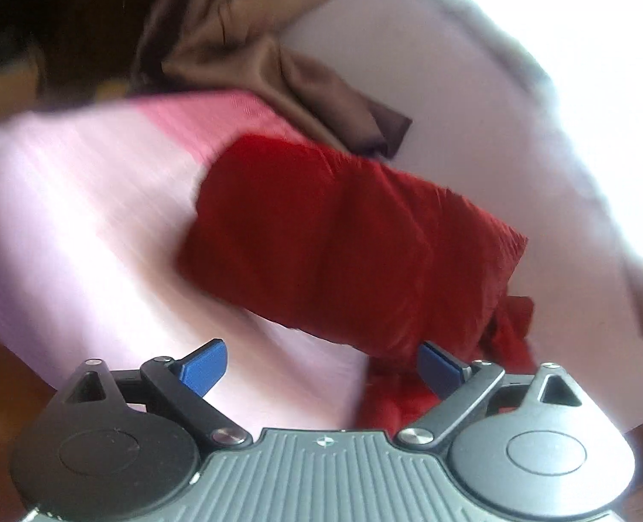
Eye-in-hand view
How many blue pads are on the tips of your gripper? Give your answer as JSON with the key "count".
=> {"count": 2}
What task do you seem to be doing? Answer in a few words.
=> Handling or tidying fabric items
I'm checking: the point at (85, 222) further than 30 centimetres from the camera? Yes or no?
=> No
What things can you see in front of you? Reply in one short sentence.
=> I can see a red padded fabric item, a shiny brown cloth, a pink and white cloth, and a large pale surface behind them.
